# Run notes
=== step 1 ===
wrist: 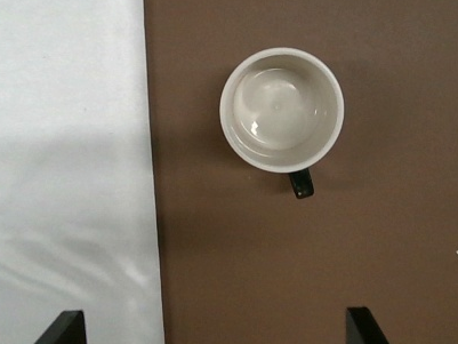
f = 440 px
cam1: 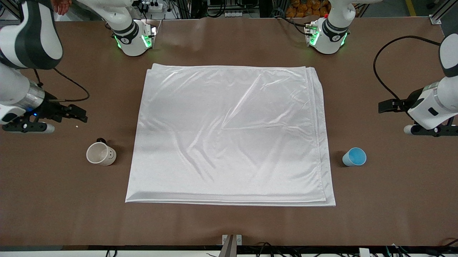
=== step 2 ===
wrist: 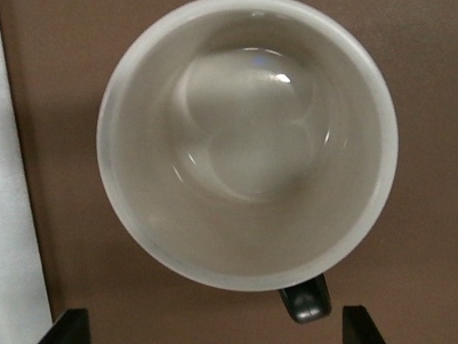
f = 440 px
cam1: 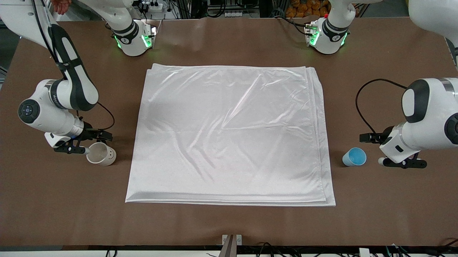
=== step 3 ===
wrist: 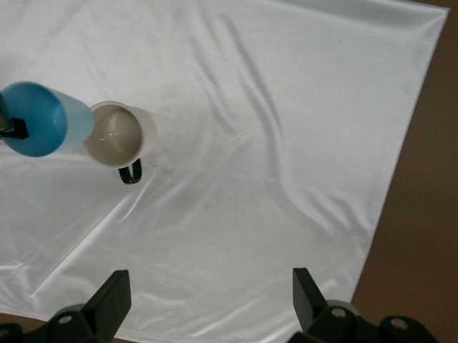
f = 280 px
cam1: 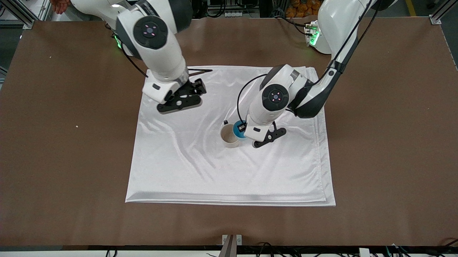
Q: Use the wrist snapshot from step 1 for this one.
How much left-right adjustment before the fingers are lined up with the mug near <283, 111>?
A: right 4.8 centimetres
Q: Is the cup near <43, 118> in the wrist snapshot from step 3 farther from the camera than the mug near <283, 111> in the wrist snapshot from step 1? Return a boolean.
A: false
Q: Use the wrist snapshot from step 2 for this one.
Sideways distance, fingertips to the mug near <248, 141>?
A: right 1.3 centimetres
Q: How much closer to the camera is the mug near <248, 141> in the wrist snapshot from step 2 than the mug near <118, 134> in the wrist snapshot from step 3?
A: 24.2 centimetres
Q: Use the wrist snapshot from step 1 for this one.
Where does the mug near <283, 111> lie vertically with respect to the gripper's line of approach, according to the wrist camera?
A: up 7.0 centimetres
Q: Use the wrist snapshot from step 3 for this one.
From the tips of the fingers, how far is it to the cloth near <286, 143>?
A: around 34.9 centimetres
